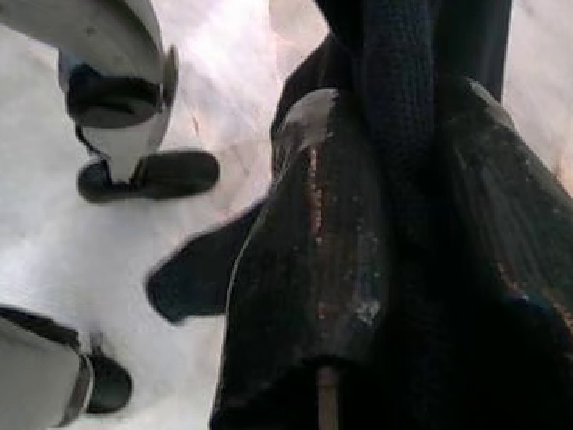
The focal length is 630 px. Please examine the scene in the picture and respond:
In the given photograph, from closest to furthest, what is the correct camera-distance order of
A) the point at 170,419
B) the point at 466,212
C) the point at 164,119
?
the point at 466,212, the point at 164,119, the point at 170,419

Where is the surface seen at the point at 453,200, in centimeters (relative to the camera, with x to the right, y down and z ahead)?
(1.7, -0.2, 6.5)

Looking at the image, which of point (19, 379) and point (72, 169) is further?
point (72, 169)

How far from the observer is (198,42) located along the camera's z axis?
89.7cm

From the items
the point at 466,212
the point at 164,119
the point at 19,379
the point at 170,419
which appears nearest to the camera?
the point at 466,212

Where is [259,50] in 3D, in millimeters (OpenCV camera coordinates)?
(-41, -241, 914)

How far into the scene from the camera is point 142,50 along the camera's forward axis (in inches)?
17.62

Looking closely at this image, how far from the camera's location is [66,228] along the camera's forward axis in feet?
2.61

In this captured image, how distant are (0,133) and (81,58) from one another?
418mm

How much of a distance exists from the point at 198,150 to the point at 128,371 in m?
0.29

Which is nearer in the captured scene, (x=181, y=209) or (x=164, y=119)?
(x=164, y=119)

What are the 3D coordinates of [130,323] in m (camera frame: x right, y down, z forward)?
(-0.188, 0.129, 0.791)

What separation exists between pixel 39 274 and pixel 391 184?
2.554ft

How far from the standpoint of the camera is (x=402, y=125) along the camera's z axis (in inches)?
2.82

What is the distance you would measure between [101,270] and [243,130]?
264mm

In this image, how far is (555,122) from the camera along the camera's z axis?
958 millimetres

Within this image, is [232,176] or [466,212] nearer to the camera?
[466,212]

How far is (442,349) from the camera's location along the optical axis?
6.7 centimetres

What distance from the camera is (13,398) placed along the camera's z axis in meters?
0.39

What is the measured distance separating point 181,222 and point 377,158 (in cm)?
76.9

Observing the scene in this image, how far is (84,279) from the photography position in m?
0.79

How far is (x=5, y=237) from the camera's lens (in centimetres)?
78.4
